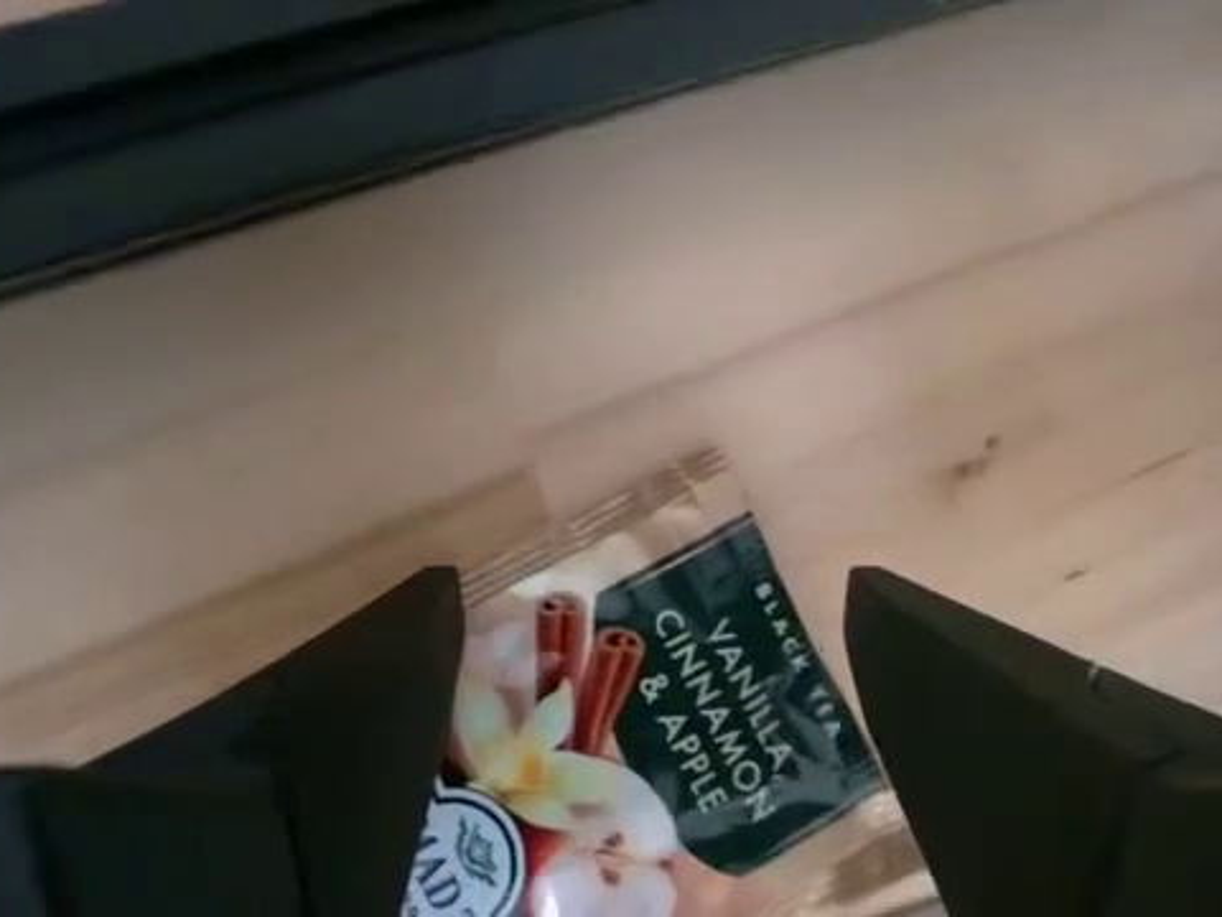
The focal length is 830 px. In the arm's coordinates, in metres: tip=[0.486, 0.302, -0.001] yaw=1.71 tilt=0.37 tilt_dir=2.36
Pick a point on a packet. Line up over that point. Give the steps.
Packet: at (658, 755)
Going straight down, the gripper lands at: (658, 609)
Error right in the image ≈ -0.001 m
Error up in the image ≈ -0.019 m
Image right, in the arm's axes = (cos(yaw), sin(yaw)) = (cos(1.71), sin(1.71)) = (-0.139, 0.990)
Image up, in the arm's axes = (-sin(yaw), cos(yaw)) = (-0.990, -0.139)
Move = error right · image right + error up · image up = -0.001 · (-0.139, 0.990) + (-0.019) · (-0.990, -0.139) = (0.019, 0.002) m
Goal = tip + move = (0.486, 0.302) + (0.019, 0.002) = (0.505, 0.304) m
Distance to move = √(0.019² + 0.002²) = 0.019 m
Already lined up (within 0.02 m)? 0.019 < 0.02, so yes
